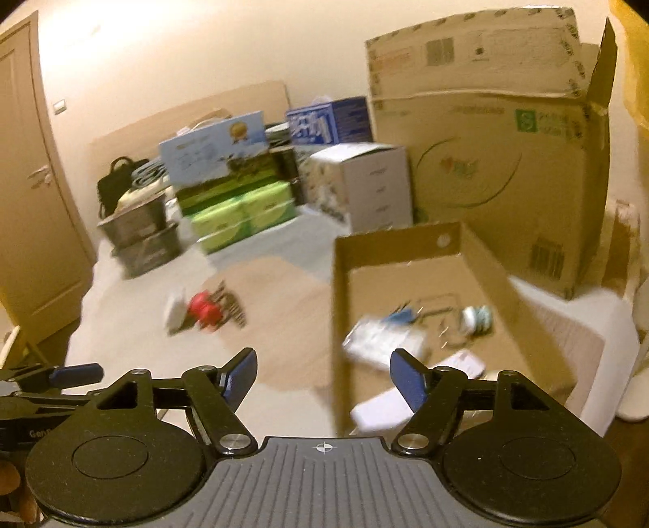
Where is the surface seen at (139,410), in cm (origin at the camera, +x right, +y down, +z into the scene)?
(-4.6, 3.2, 6.1)

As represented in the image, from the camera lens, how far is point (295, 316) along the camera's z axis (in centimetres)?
43.6

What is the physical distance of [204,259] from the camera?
26.53 inches

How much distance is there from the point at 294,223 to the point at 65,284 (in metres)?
1.716

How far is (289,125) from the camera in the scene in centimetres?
68.9

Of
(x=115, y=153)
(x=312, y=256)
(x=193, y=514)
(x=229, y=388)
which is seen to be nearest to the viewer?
(x=193, y=514)

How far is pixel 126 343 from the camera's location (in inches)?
17.83

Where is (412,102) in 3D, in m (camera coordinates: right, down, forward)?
(0.145, -0.287, 0.414)

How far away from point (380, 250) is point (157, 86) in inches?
68.37

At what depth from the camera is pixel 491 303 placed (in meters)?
0.365

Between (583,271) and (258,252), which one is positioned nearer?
(583,271)

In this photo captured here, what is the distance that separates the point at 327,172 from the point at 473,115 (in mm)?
253

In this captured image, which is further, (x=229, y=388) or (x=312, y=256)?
(x=312, y=256)

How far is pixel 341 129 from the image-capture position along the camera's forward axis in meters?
0.543

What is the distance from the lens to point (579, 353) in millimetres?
254

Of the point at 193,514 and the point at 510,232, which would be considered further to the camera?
the point at 510,232

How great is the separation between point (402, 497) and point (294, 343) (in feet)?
1.161

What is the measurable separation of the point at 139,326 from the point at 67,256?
1.550 m

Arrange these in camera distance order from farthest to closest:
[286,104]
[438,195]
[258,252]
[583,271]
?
1. [286,104]
2. [258,252]
3. [438,195]
4. [583,271]

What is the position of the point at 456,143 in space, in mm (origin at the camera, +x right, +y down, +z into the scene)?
(197, -202, 384)

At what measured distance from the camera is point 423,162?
46.2cm

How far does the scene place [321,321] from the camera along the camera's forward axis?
0.417 metres

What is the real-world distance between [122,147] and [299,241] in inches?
56.87
